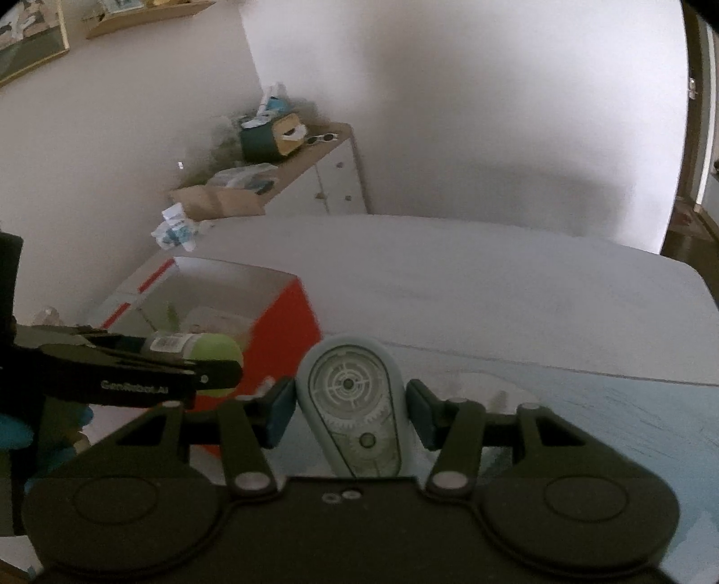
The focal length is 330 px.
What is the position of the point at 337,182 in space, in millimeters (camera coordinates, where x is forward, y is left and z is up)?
(1103, 53, 432)

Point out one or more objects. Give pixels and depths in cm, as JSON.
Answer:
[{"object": "blue patterned mat", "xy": [584, 413], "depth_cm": 27.9}, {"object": "box", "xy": [283, 324], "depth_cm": 36.3}, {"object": "pale blue correction-tape dispenser", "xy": [348, 400], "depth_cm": 12.9}]

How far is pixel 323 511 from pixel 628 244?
4.755 feet

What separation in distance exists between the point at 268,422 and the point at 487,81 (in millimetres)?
1161

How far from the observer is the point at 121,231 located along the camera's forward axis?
0.744 metres

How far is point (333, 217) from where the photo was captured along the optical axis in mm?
685

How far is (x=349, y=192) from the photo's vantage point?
3.918ft

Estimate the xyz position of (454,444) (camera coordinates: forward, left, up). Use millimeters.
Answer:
(72, -24, -32)

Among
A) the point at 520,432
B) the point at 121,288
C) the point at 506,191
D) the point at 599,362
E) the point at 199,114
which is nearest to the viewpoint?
the point at 520,432

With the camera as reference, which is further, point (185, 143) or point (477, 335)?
point (185, 143)

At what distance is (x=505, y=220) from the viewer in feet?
3.826

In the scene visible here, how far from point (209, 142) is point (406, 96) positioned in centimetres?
67.4

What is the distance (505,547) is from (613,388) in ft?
1.220

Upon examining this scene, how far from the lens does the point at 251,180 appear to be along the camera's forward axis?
0.821 meters

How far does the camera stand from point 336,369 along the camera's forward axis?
0.134 metres

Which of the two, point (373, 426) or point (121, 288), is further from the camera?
point (121, 288)

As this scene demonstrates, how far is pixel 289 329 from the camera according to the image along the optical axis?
0.373 m

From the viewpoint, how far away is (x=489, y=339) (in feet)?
1.255
